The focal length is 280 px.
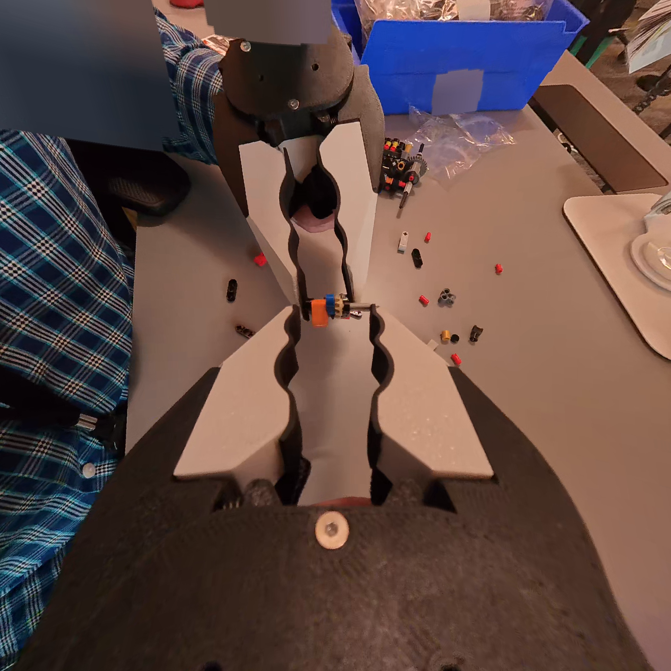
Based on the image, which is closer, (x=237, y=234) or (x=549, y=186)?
(x=237, y=234)

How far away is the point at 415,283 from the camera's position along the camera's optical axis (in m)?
0.297

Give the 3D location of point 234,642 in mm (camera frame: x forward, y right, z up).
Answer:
(38, -14, -41)

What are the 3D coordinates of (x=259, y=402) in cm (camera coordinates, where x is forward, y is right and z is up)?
(7.9, -2.1, -1.9)

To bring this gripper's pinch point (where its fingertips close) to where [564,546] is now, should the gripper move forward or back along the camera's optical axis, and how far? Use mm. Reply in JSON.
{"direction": "back", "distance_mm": 101}

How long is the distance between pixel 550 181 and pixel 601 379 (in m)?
0.278

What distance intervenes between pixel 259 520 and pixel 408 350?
7.0 centimetres

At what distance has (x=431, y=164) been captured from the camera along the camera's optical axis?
0.365 m

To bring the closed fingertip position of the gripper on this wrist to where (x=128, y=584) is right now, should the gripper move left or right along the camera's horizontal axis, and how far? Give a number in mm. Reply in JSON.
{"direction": "left", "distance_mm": 32}

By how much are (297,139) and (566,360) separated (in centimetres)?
30.2

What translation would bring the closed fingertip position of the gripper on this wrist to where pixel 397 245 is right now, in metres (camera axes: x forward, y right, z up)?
(0.164, 0.069, 0.086)

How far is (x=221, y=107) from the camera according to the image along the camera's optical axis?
0.157 m

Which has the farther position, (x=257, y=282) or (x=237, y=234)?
(x=237, y=234)

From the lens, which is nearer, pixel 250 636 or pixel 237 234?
pixel 250 636

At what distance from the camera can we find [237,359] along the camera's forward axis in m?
0.095

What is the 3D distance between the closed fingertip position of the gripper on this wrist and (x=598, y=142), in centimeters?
55.3

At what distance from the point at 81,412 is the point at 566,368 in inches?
15.78

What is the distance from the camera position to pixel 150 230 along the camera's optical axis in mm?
300

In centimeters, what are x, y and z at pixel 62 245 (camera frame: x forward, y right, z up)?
(18.3, -17.7, 5.9)

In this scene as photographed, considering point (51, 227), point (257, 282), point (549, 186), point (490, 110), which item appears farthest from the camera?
point (490, 110)

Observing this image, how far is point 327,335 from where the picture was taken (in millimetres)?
266

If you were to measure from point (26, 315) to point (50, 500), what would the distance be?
0.391 ft

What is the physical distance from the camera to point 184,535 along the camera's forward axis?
0.159 feet

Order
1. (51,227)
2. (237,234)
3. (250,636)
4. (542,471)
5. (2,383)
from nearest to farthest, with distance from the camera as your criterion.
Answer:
(250,636) < (542,471) < (2,383) < (51,227) < (237,234)

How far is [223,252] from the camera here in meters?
0.296

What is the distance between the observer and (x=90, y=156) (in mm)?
304

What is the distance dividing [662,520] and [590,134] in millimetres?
517
